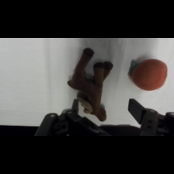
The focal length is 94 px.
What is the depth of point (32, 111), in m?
0.369
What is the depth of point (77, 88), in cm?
30.2
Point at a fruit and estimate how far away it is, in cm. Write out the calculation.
Position in the image: (149, 74)
Opposite edges: (147, 59), (147, 90)
Apparent size = 90 - 59 = 31 px
Real size ≈ 8.5 cm
Distance from the camera = focal length · real size / apparent size = 94 · 8.5 / 31 = 25.8 cm
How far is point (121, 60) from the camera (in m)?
0.304
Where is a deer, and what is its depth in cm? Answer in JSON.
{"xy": [89, 86], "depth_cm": 28.6}
